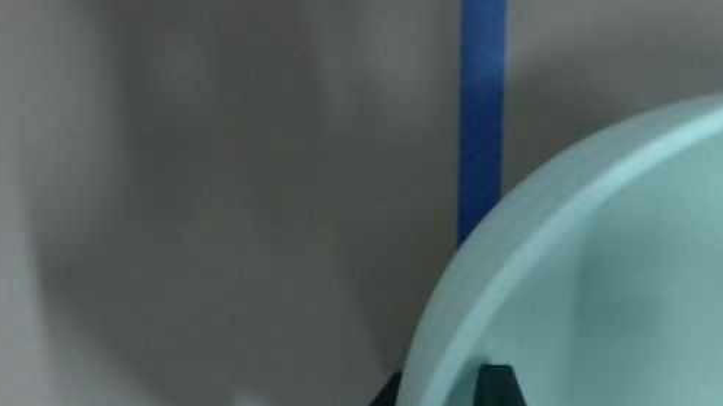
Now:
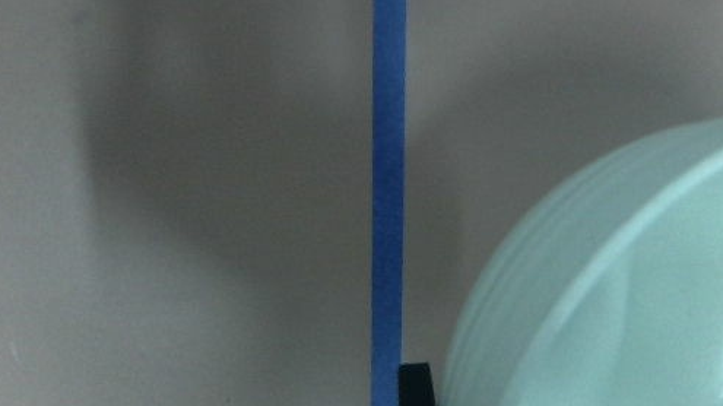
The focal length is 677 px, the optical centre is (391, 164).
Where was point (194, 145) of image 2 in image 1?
[211, 79]
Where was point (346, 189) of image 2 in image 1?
[422, 144]
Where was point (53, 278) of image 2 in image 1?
[16, 266]
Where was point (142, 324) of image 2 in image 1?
[141, 331]
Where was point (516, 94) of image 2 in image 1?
[658, 11]
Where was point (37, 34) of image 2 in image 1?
out of view
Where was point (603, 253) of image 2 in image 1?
moved
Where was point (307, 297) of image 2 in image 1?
[367, 293]
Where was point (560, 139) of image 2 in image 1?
[715, 77]
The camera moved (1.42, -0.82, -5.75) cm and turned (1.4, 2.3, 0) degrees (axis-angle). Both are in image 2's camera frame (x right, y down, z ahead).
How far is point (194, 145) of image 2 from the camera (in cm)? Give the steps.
In image 1: (211, 79)
Lens distortion: small
Corrected for the turn = (211, 79) rotated by (-1.4, -2.3, 0) degrees = (182, 95)
Parallax in y = 95 - 145 = -50 px
Pixels from centre = 95 - 164 = -69 px
Depth = (focal length * move down - pixels from centre * move ahead) / parallax = (677 * (-0.82) - (-69) * (-5.75)) / (-50) = (-555.14 - 396.75) / (-50) = -951.89 / (-50) = 19.0 cm
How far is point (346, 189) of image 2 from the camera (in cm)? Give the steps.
In image 1: (422, 144)
Lens distortion: small
Corrected for the turn = (422, 144) rotated by (-1.4, -2.3, 0) degrees = (395, 161)
Parallax in x = 395 - 346 = 49 px
Pixels from centre = 395 - 391 = 4 px
Depth = (focal length * move right - pixels from centre * move ahead) / parallax = (677 * 1.42 - 4 * (-5.75)) / 49 = (961.34 - (-23)) / 49 = 984.34 / 49 = 20.1 cm
